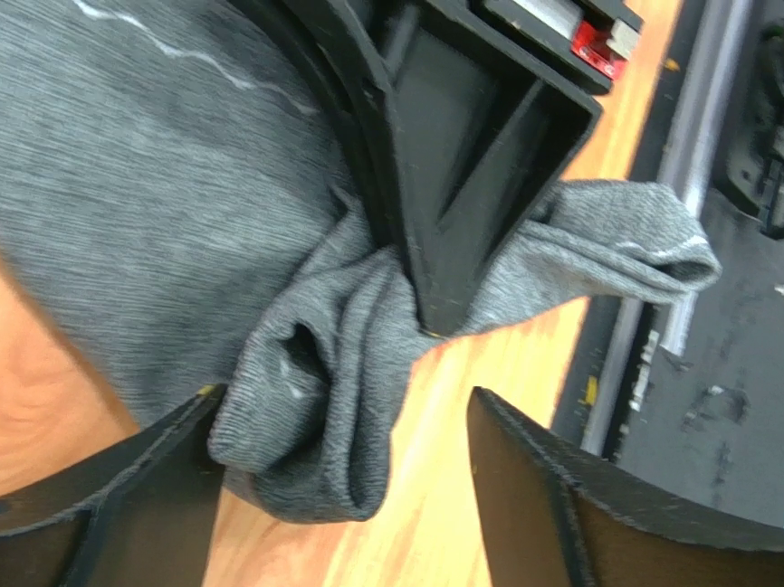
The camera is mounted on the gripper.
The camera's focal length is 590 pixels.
[request] I need the approach-axis distance from the fingertips to the grey napkin located at (x=123, y=129).
[reply] 2.8 in.
[request] Tell me if the tool tip is pointed at the grey napkin located at (x=123, y=129) with no more than 2 in of miss.
[reply] No.
